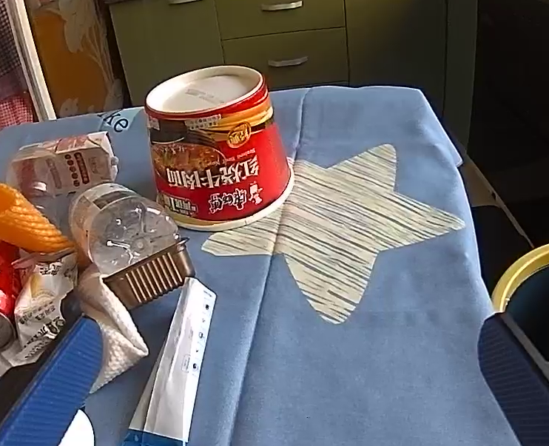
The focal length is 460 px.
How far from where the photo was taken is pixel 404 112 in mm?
502

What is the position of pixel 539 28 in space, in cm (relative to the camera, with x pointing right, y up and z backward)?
(67.5, 48.8, -94.1)

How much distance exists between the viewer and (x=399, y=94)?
525 mm

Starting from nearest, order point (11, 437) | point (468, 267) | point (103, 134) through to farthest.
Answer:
point (11, 437) → point (468, 267) → point (103, 134)

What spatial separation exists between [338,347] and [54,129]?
0.515m

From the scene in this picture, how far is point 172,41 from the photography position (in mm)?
1595

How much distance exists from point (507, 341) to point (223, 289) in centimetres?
27.1

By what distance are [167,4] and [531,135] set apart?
4.307 ft

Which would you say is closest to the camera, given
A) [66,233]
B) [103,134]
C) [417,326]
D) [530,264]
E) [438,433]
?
[438,433]

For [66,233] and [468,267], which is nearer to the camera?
[468,267]

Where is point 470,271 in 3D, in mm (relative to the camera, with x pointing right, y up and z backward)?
(144, -38, -312)

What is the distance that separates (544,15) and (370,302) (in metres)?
1.012

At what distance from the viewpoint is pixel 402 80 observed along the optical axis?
1705 millimetres

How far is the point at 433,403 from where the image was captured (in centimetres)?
24.2

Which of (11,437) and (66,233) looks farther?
(66,233)

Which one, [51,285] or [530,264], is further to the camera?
[530,264]

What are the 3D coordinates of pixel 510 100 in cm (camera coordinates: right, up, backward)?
(70.3, 35.9, -119.3)

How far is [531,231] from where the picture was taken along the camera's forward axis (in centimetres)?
119.1

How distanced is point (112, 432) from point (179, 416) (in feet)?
0.162

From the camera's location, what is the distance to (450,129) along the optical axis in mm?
1760

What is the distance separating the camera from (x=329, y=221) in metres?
0.389

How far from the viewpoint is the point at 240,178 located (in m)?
0.381

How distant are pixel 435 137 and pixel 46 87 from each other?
1.082 m
